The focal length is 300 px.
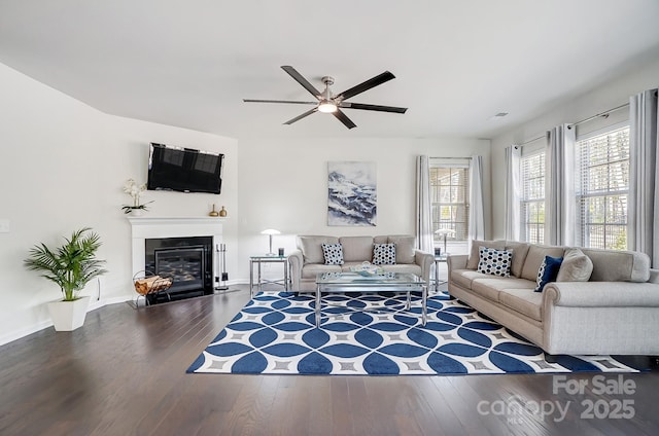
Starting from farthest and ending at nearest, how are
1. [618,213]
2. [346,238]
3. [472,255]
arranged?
1. [346,238]
2. [472,255]
3. [618,213]

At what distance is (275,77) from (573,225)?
4.16m

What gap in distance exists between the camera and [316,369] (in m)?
2.39

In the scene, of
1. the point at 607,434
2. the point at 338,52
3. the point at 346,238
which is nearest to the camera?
the point at 607,434

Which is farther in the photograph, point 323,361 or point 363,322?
point 363,322

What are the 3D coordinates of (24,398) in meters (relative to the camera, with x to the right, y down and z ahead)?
(-2.09, 1.24, 2.03)

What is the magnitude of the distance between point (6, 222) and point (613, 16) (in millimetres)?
5800

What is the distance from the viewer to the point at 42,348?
284cm

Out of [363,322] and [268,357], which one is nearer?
[268,357]

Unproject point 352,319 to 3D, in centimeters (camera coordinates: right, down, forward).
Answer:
(28, 123, 360)

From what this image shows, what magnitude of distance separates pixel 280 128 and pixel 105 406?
4190 mm

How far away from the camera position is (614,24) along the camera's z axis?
2379 mm

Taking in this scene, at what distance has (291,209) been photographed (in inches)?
227

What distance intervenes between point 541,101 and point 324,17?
131 inches

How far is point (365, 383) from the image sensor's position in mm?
2211

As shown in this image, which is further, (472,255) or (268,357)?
(472,255)

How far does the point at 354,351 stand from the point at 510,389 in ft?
4.02

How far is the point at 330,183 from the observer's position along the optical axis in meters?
5.74

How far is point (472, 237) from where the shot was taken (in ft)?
18.7

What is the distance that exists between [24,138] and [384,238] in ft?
16.3

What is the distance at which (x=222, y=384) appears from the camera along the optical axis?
2195mm

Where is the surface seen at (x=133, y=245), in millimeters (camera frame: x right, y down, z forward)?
(-2961, 412, 4469)

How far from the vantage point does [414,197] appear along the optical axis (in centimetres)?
582
